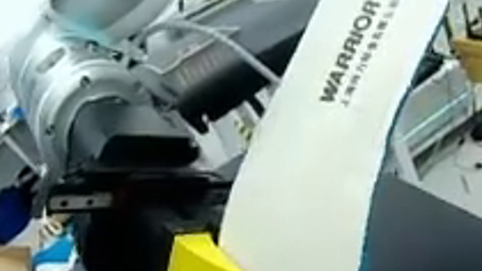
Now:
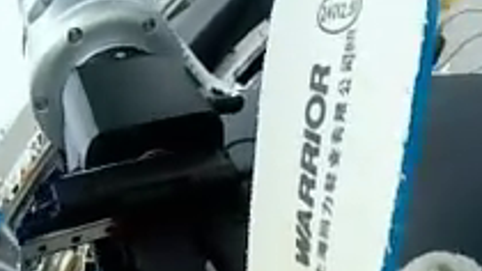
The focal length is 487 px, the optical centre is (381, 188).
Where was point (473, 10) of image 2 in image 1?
out of view
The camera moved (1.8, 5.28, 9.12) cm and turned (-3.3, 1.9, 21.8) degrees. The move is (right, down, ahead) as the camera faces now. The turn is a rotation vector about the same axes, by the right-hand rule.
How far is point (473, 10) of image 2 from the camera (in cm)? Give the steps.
In image 1: out of view, so can't triangulate
Depth ~ 197.7 cm
